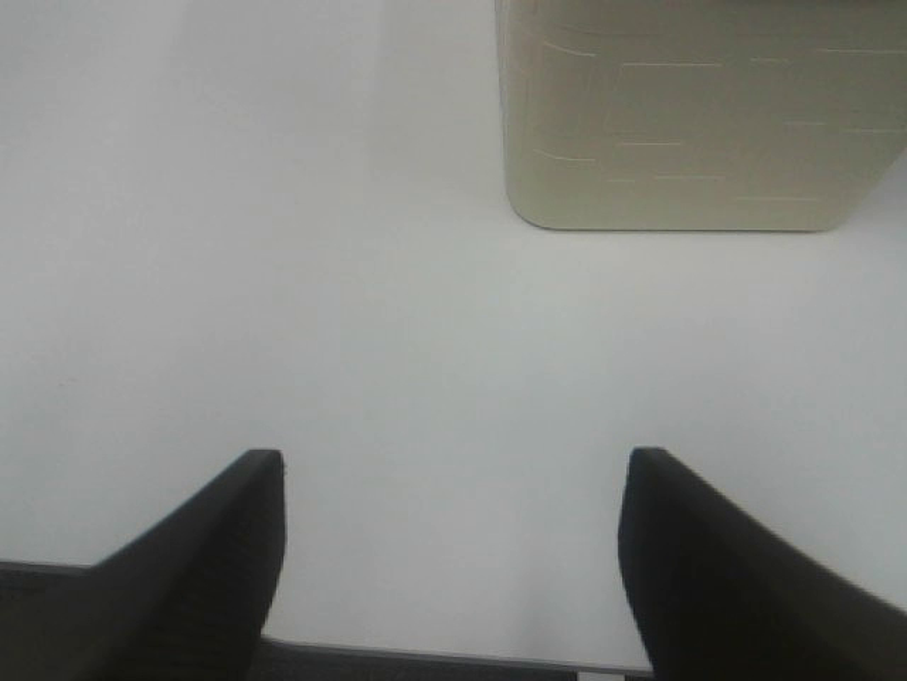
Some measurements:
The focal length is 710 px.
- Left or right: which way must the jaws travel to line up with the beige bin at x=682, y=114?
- Right.
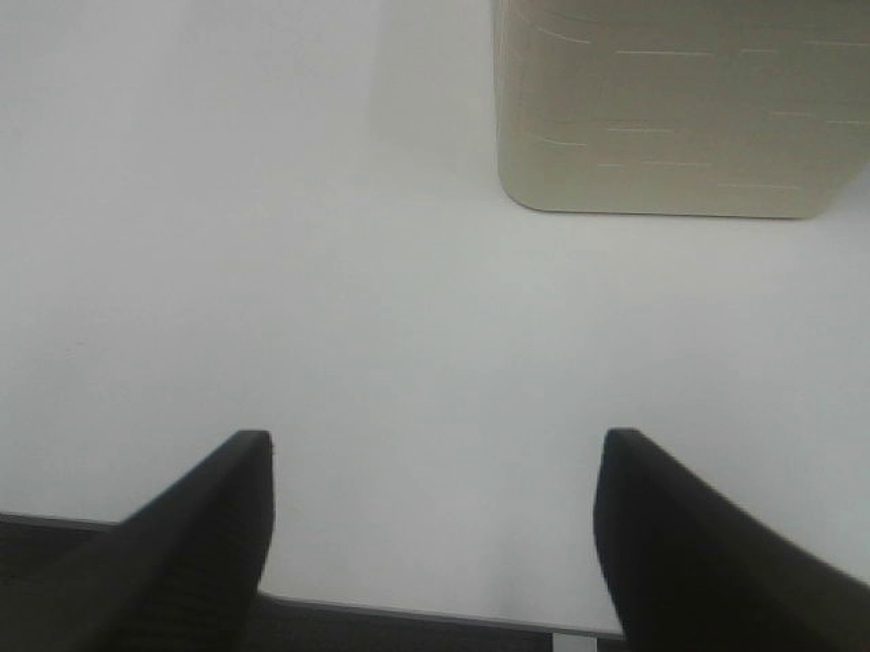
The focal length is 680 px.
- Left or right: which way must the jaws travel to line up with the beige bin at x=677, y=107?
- Right.
